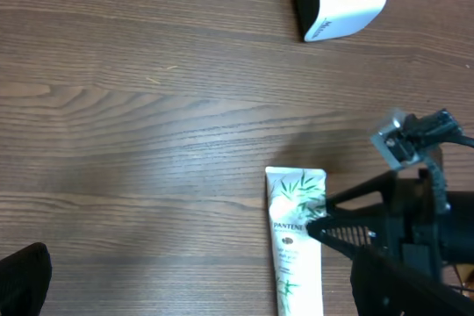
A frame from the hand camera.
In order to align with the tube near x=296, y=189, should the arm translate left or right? right
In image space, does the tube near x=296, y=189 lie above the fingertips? yes
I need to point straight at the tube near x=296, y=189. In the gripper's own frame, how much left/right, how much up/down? right 4.7 inches and down 4.4 inches
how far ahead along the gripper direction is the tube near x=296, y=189 8.8 inches
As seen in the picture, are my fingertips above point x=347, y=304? yes
